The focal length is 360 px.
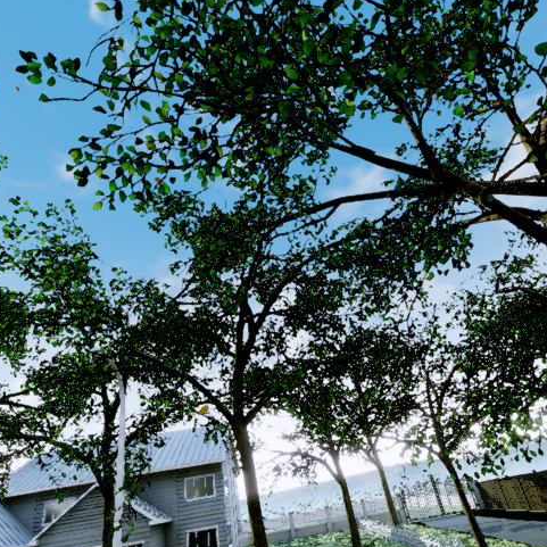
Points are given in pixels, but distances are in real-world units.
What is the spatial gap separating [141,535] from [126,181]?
22635mm

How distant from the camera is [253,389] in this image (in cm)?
1645

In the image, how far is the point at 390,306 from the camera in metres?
7.77

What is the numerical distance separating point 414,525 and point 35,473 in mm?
29435

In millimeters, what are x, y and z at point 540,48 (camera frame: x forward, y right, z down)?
(2163, 1499, -1249)

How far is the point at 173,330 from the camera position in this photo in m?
14.7

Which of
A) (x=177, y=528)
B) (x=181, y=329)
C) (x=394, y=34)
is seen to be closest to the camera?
(x=394, y=34)

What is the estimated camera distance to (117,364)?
13634mm

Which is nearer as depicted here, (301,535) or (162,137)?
(162,137)

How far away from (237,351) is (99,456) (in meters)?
6.77

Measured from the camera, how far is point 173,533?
2132 centimetres

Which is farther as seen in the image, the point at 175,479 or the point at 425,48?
the point at 175,479

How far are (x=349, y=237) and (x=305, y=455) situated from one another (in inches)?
642

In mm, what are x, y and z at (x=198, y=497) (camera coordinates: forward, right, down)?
(22430, -4891, 14621)

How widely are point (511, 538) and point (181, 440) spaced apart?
2170 cm

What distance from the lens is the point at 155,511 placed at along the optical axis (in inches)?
820

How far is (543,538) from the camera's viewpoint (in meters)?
16.8

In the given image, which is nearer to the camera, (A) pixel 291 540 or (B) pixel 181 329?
(B) pixel 181 329

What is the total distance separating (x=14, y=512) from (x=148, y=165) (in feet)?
96.2

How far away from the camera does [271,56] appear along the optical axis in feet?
10.4

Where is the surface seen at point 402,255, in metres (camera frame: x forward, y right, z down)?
(5.77, 2.02, -0.26)

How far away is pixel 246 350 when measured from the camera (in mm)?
14268

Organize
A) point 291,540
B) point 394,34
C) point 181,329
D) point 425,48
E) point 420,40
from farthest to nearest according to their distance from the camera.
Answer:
point 291,540 > point 181,329 > point 425,48 > point 394,34 > point 420,40
